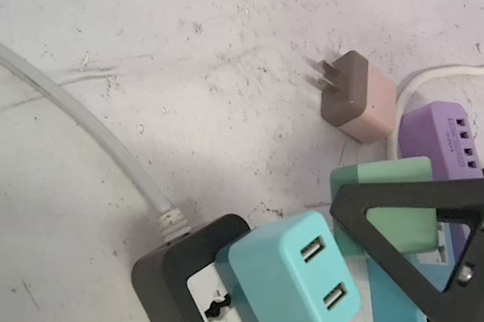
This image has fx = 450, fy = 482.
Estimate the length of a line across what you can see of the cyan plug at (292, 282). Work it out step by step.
True span ≈ 4.1 cm
Edge pixels: (246, 302), (344, 260)
Span in the image = √((344 - 246)² + (302 - 260)²) = 107 px
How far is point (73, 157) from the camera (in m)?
0.194
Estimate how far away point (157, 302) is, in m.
0.187
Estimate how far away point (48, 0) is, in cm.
20.3
